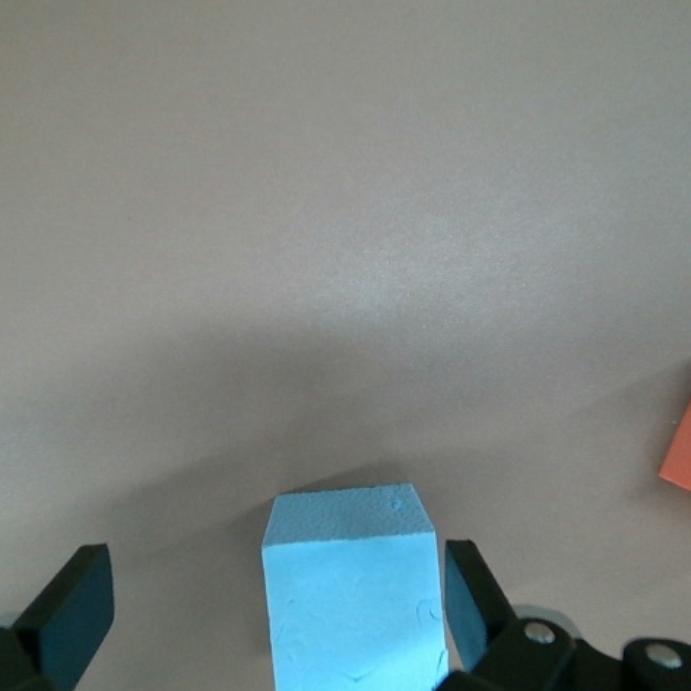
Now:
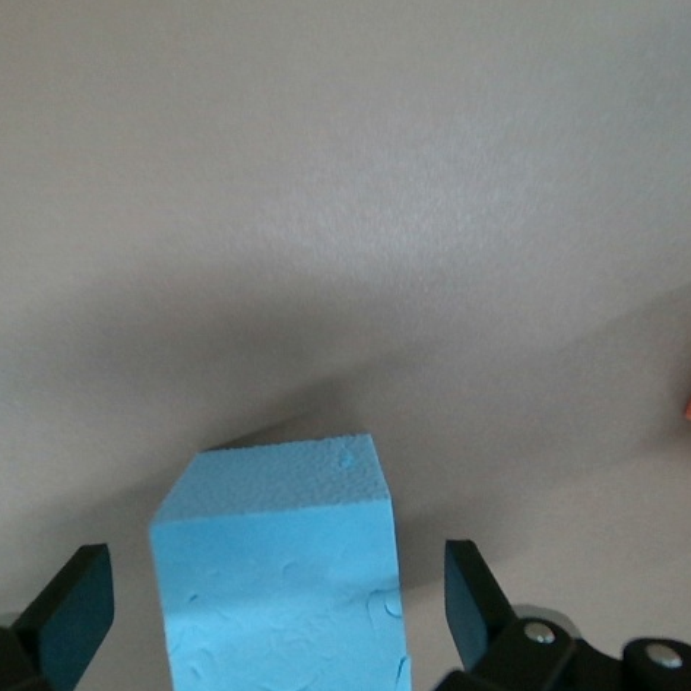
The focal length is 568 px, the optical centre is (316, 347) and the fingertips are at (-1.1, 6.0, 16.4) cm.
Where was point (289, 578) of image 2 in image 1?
[360, 589]
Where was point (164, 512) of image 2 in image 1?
[269, 538]
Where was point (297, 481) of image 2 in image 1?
[363, 518]
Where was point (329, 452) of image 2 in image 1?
[382, 496]
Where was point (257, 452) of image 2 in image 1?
[325, 495]
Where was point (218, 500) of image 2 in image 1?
[307, 530]
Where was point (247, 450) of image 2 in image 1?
[317, 494]
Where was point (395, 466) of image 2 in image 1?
[433, 509]
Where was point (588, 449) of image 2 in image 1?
[582, 500]
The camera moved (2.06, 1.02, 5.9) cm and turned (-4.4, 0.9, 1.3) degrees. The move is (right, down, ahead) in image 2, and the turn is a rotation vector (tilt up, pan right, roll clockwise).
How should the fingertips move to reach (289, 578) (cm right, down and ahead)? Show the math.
In image 1: (360, 589)
Lens distortion: small
With the camera's turn undone = (360, 589) rotated by (4.4, -0.9, -1.3) degrees = (355, 538)
Shift in x = 355 - 289 = 66 px
Pixels from centre = 355 - 316 = 39 px
Depth = (focal length * move right - pixels from centre * move ahead) / shift = (568 * 2.06 - 39 * 5.9) / 66 = (1170.08 - 230.1) / 66 = 939.98 / 66 = 14.2 cm
Right of the camera = (x - centre x) * depth / focal length = (289 - 316) * 14.2 / 568 = -0.7 cm
Down from the camera = (y - centre y) * depth / focal length = (578 - 347) * 14.2 / 568 = 5.8 cm
From the fingertips = (right, down, depth) - fingertips = (-0.7, 5.8, 14.2) - (-1.1, 6.0, 16.4) = (0.4, -0.2, -2.2) cm
Is that point where the fingertips would close? yes
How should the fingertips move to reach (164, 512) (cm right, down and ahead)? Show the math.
In image 1: (269, 538)
Lens distortion: small
With the camera's turn undone = (269, 538) rotated by (4.4, -0.9, -1.3) degrees = (265, 492)
Shift in x = 265 - 164 = 101 px
Pixels from centre = 265 - 316 = -51 px
Depth = (focal length * move right - pixels from centre * move ahead) / shift = (568 * 2.06 - (-51) * 5.9) / 101 = (1170.08 - (-300.9)) / 101 = 1470.98 / 101 = 14.6 cm
Right of the camera = (x - centre x) * depth / focal length = (164 - 316) * 14.6 / 568 = -3.9 cm
Down from the camera = (y - centre y) * depth / focal length = (512 - 347) * 14.6 / 568 = 4.2 cm
From the fingertips = (right, down, depth) - fingertips = (-3.9, 4.2, 14.6) - (-1.1, 6.0, 16.4) = (-2.8, -1.8, -1.8) cm
Is that point where the fingertips would close? no
